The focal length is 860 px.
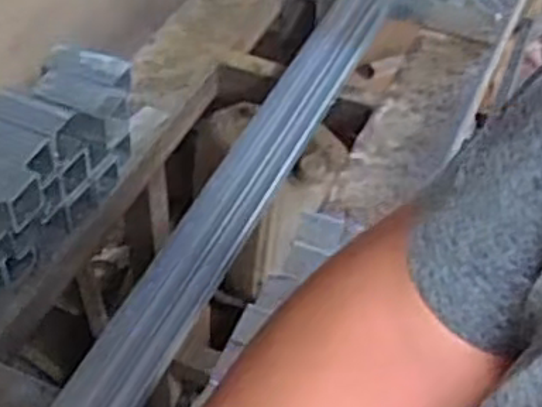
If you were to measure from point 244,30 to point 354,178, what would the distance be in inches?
11.22

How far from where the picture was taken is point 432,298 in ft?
1.324

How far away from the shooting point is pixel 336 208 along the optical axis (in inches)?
34.09

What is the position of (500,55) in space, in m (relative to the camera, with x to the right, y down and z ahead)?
(0.265, -0.171, 1.021)

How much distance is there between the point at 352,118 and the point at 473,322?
613 millimetres

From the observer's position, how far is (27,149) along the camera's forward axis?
0.758 m

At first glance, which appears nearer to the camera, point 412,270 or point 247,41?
point 412,270

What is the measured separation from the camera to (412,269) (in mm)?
413

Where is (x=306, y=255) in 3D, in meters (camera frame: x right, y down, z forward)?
(0.032, 0.047, 0.780)

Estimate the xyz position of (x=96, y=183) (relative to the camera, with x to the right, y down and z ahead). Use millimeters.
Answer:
(-179, -21, 876)

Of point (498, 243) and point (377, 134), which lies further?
point (377, 134)

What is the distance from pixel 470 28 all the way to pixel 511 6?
65 millimetres

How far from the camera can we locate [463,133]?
961mm

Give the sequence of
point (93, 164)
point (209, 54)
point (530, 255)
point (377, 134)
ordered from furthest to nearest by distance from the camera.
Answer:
1. point (209, 54)
2. point (377, 134)
3. point (93, 164)
4. point (530, 255)

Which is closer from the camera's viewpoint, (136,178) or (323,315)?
(323,315)

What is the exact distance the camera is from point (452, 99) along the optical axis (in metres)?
0.991

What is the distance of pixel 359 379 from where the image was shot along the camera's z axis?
44.6cm

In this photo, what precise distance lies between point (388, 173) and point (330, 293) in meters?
0.473

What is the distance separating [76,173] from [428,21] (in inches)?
19.16

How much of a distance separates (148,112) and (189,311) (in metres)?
0.291

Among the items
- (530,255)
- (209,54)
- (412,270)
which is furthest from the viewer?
(209,54)

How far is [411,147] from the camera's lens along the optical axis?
3.065 feet

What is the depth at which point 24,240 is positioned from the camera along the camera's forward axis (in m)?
0.771
